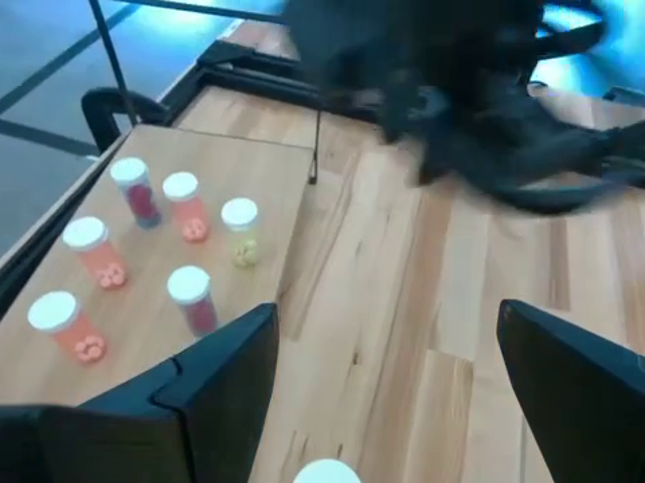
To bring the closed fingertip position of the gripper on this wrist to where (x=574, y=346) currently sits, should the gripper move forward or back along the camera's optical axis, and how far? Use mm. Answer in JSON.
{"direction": "back", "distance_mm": 34}

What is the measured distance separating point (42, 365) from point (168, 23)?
2460mm

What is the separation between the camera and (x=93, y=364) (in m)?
0.320

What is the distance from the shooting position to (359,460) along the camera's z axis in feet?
1.069

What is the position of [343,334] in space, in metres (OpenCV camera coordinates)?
(0.019, 0.084, 0.390)

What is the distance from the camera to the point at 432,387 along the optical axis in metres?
0.362

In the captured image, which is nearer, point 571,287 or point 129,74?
point 571,287

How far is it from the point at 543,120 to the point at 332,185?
321 millimetres

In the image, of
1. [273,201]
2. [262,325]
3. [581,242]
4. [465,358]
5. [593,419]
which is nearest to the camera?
[593,419]

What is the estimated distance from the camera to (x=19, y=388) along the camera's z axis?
30.8 centimetres

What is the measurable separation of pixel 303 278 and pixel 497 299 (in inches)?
7.56

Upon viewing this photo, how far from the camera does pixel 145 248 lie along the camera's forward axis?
15.12 inches

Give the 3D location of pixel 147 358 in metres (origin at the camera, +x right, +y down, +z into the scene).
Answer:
(-0.128, 0.086, 0.324)

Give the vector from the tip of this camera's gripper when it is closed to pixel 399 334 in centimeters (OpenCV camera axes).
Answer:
(5.4, 6.5, 28.3)

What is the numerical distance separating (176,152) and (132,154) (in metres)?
0.043

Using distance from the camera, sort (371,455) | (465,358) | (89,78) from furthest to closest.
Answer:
(89,78), (465,358), (371,455)

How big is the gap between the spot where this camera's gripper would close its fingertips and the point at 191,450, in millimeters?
59

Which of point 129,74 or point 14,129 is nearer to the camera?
point 14,129

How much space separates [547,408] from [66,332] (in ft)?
0.954

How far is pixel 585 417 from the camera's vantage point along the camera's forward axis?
7.0 centimetres

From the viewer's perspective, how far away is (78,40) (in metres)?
2.207

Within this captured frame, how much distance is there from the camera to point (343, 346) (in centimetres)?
38.3

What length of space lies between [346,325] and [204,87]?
399 millimetres

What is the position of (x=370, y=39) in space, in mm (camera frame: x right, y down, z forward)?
(19, -82, 176)

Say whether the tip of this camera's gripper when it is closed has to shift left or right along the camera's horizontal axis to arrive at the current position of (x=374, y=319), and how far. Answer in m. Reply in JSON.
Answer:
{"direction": "right", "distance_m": 0.031}

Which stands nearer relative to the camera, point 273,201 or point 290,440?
point 290,440

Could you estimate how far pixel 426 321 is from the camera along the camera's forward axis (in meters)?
0.400
